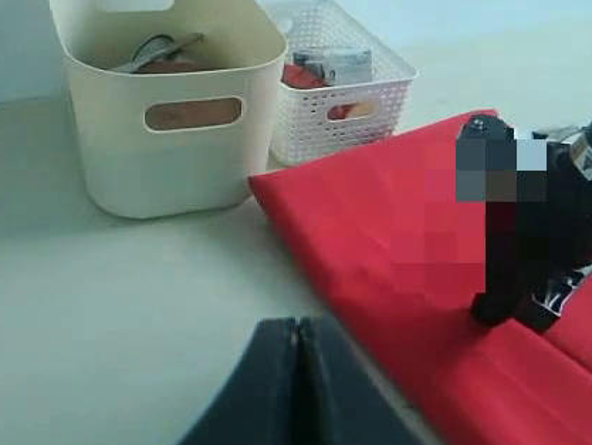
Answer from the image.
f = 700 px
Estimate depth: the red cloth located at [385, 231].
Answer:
about 601 millimetres
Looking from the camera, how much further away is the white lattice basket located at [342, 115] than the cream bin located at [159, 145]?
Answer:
about 122 millimetres
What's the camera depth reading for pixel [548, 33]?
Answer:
about 1022 millimetres
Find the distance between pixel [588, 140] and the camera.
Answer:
about 404 millimetres
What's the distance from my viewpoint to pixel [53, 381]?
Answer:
about 458 millimetres
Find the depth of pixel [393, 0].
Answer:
about 878 millimetres
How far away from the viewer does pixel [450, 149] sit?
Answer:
about 708 millimetres
